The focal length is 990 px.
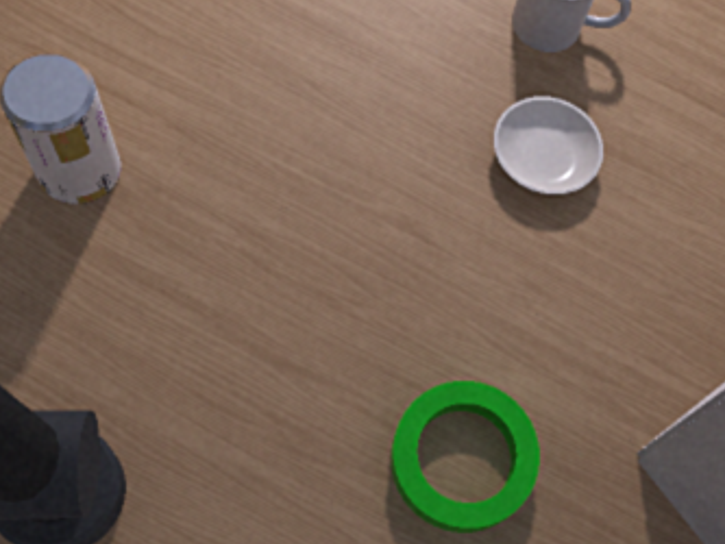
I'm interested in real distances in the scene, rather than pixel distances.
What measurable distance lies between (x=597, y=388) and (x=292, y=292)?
260mm

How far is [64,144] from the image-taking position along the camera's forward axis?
74.3 cm

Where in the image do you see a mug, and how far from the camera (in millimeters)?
(556, 14), 870 millimeters

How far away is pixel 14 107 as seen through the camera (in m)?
0.724

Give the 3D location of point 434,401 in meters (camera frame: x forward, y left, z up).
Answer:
(0.757, -0.056, -0.099)

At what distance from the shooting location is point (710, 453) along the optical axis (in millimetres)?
662

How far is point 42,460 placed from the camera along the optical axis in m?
0.584

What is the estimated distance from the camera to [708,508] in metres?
0.709

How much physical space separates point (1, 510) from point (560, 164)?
52.4 cm

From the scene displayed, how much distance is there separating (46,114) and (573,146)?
0.440m

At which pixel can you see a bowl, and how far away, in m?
[547, 144], 0.877 m

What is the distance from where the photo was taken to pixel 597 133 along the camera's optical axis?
2.836 ft

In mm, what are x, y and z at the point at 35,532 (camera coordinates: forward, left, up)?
(696, 220, -177)

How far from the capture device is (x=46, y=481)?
2.005 feet

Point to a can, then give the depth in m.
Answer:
[62, 127], 0.724 m

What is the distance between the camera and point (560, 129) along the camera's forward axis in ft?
2.896
